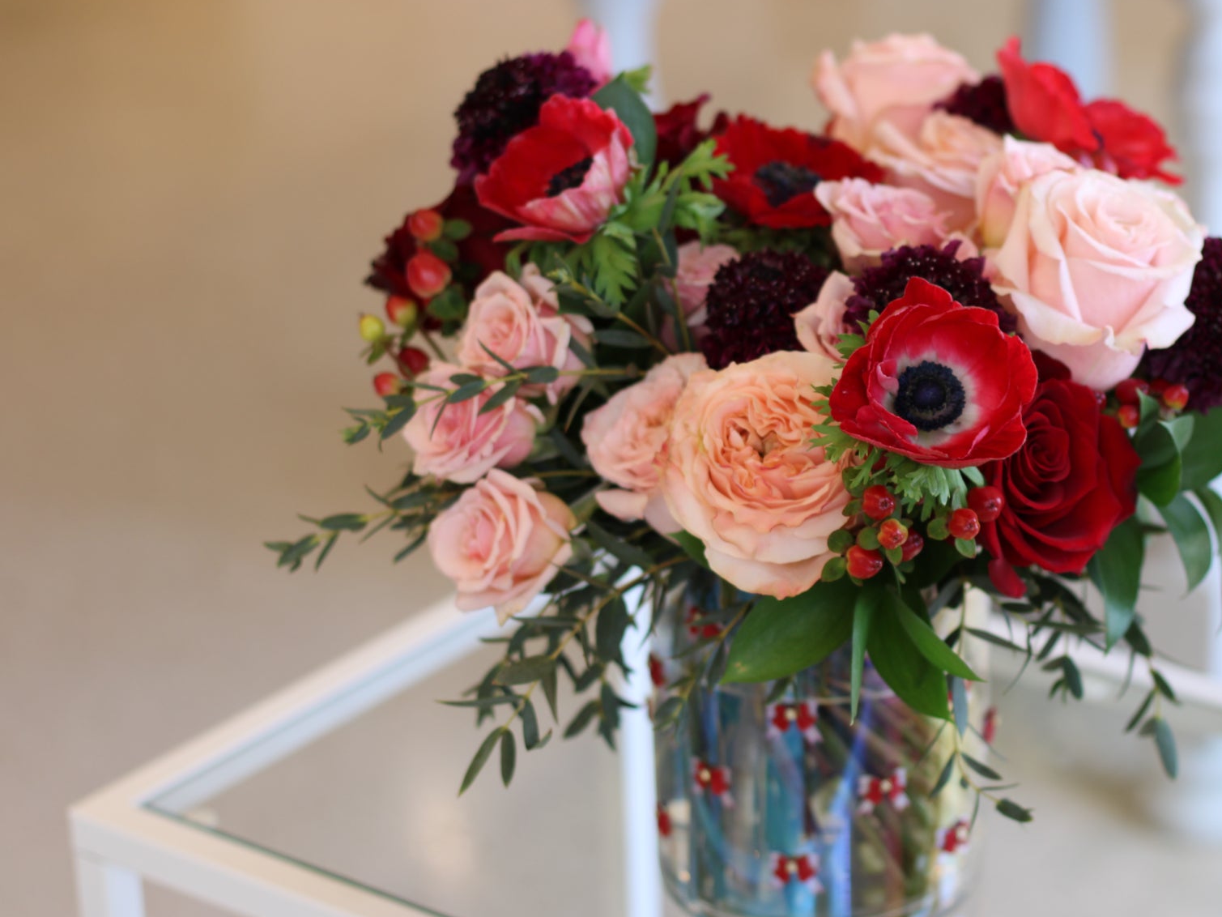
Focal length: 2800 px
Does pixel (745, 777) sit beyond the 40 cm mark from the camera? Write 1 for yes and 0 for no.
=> 1
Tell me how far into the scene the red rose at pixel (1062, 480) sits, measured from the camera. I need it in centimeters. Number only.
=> 95.8
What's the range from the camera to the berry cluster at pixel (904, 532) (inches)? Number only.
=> 36.5
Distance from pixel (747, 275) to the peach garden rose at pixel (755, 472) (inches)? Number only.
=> 3.5
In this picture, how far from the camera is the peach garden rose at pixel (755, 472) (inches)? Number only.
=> 37.0
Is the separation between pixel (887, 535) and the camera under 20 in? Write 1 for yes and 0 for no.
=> 0
